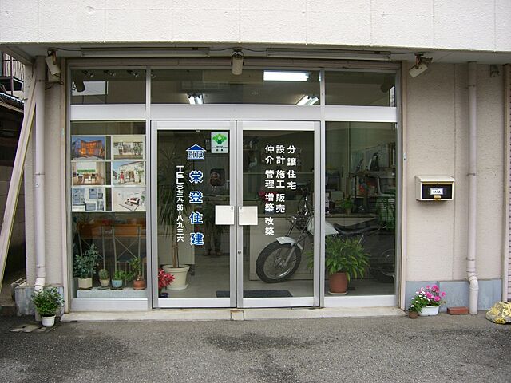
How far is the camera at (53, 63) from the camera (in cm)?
545.3
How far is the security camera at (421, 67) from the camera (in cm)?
569.4
